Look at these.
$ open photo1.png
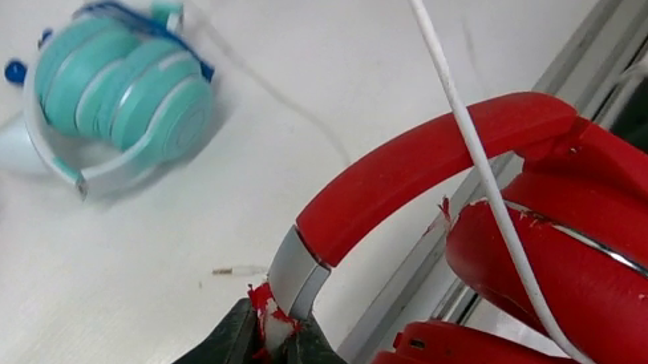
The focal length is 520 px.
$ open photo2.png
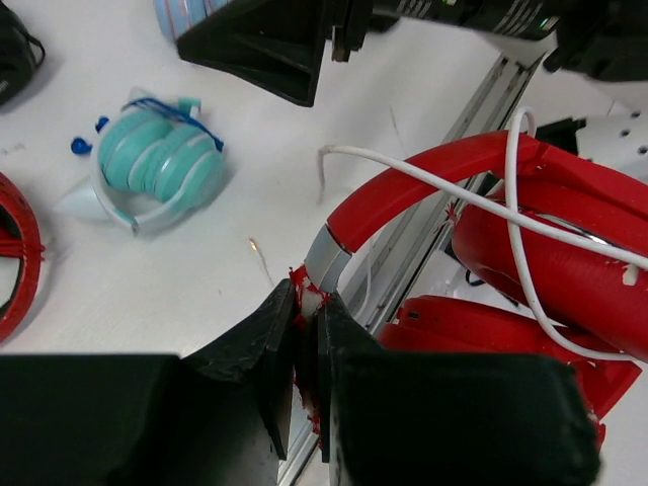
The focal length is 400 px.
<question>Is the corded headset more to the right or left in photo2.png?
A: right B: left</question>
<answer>B</answer>
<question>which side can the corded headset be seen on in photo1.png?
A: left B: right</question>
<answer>A</answer>
